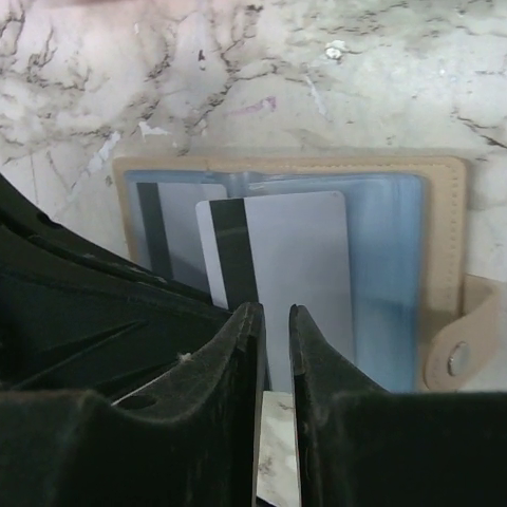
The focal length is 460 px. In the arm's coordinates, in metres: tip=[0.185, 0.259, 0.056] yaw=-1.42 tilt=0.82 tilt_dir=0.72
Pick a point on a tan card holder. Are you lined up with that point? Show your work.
Tan card holder: pixel (458, 300)
Going straight down, the gripper lands at: (321, 289)
Gap right in the picture ≈ 0.050 m
Gap up in the picture ≈ 0.001 m
Picture right, in the arm's axes = (cos(yaw), sin(yaw)) = (cos(-1.42), sin(-1.42)) = (0.150, -0.989)
Picture up, in the arm's axes = (-sin(yaw), cos(yaw)) = (0.989, 0.150)
Move = gap right × picture right + gap up × picture up = 0.050 × (0.150, -0.989) + 0.001 × (0.989, 0.150) = (0.008, -0.049) m
New position = tip + move = (0.185, 0.259) + (0.008, -0.049) = (0.193, 0.210) m
Length of the move = √(0.008² + (-0.049)²) = 0.050 m
Lined up (within 0.02 m)? 0.050 ≥ 0.02, so no
